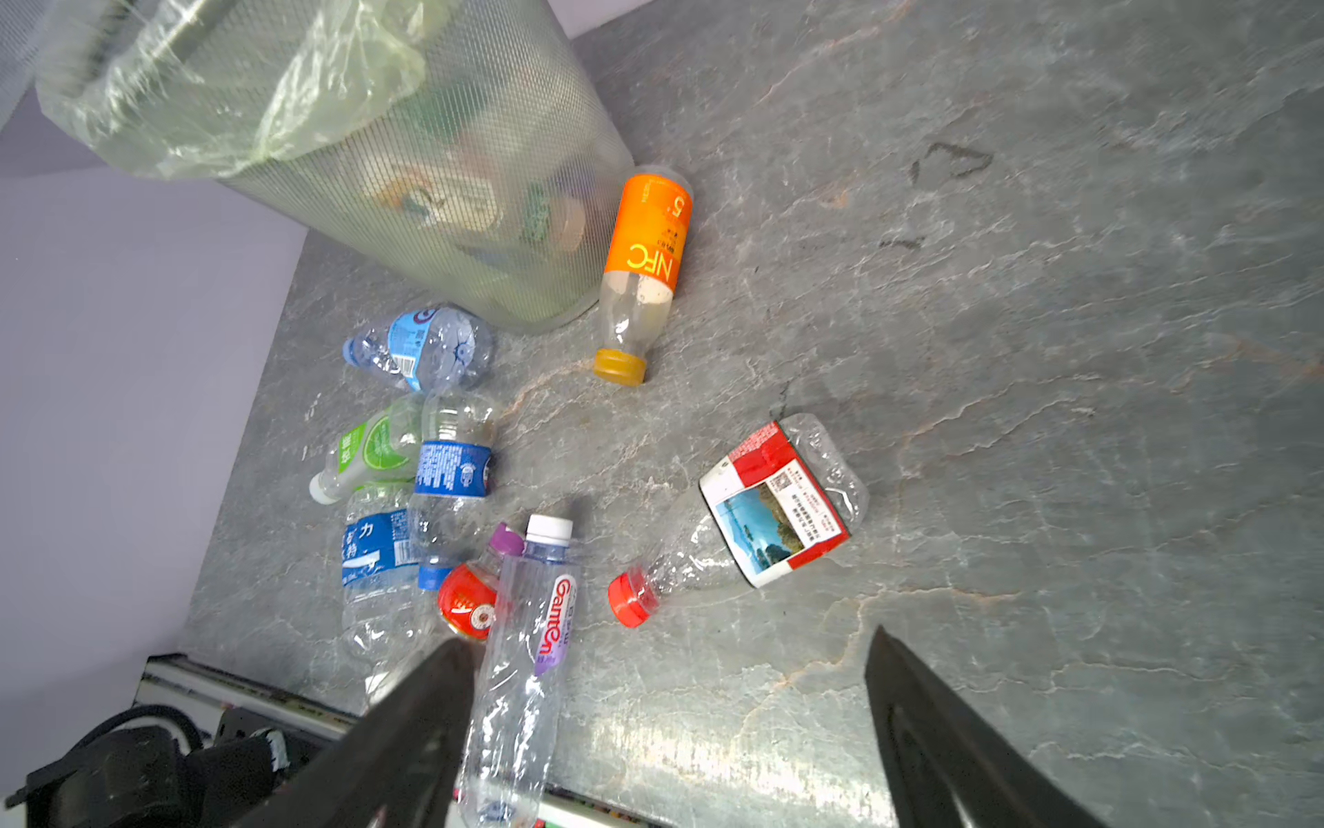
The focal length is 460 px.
Query: Determine the length of the crushed red-and-white labelled bottle seen at (779,504). Answer in cm. Leave out the unit.
Result: 16.8
Query: If I drew a straight line from the purple cap seen at (507,541) to the crushed red-and-white labelled bottle seen at (779,504), how long would it be? Answer in cm. Leave out the unit.
Result: 21.8
Query: Say the depth of the purple cap seen at (507,541). Answer in cm. Leave out the unit.
Result: 36.6
